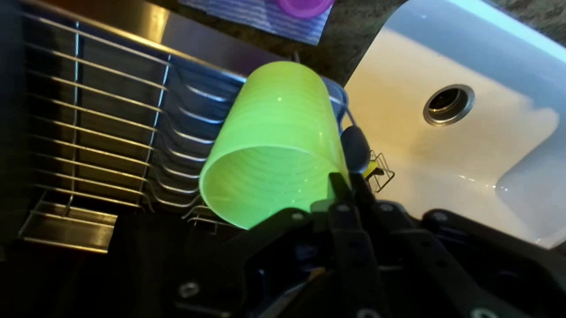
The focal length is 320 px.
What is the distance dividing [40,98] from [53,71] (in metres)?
0.038

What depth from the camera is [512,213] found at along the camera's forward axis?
34.15 inches

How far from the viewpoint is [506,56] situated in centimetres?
64.8

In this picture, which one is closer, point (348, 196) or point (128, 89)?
point (348, 196)

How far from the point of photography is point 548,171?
80.7 cm

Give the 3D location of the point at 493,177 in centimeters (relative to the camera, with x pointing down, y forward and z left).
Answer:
(4.7, 89.7, -57.6)

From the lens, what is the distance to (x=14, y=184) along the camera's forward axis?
1.231 ft

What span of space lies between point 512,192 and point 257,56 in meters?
0.872

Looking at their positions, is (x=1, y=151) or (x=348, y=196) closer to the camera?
(x=348, y=196)

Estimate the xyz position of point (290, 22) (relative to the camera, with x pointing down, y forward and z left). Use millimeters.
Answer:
(-153, 357, -6)

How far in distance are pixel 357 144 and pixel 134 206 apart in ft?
1.117

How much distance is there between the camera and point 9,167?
0.353m

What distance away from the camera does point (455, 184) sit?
2.850 feet

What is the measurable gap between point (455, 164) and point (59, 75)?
0.860 m

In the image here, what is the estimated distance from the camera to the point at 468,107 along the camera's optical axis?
73.7 centimetres

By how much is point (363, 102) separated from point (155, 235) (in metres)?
0.485

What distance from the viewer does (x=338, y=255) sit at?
0.092 meters

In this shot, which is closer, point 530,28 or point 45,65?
point 45,65

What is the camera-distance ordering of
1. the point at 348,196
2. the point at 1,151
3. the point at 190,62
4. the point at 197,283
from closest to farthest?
1. the point at 197,283
2. the point at 348,196
3. the point at 190,62
4. the point at 1,151

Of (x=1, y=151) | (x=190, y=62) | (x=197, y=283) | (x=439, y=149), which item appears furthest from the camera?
(x=439, y=149)

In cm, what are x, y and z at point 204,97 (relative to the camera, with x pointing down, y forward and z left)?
(-6.6, 33.8, 8.4)

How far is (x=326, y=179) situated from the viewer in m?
0.199

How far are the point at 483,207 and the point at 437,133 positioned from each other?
10.57 inches
